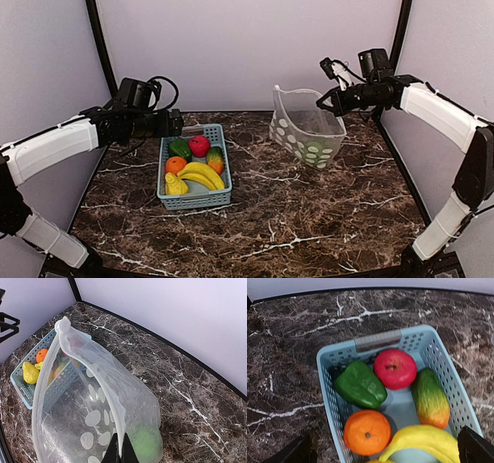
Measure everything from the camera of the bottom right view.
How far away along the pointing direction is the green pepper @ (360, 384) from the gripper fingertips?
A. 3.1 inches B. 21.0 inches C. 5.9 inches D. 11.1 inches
C
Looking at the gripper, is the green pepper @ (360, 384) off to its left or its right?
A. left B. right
A
